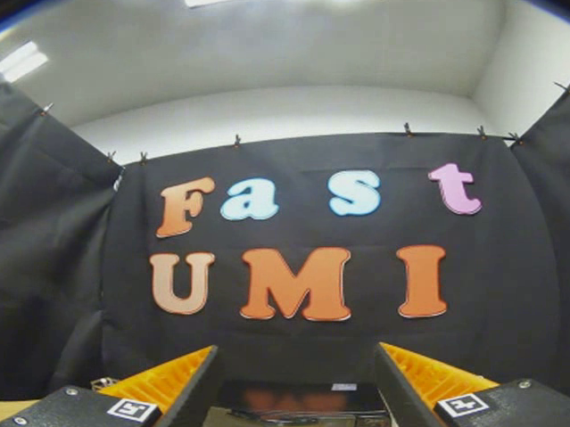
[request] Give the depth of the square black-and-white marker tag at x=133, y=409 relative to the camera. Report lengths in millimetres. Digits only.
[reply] 62
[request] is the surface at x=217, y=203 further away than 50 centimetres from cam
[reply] Yes
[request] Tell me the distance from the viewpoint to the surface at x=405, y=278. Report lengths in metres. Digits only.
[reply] 0.844
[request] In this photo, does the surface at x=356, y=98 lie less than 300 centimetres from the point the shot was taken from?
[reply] Yes
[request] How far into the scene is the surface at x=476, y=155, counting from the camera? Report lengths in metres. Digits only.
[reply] 0.994
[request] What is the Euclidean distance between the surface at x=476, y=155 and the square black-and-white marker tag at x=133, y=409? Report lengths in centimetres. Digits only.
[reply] 129.8
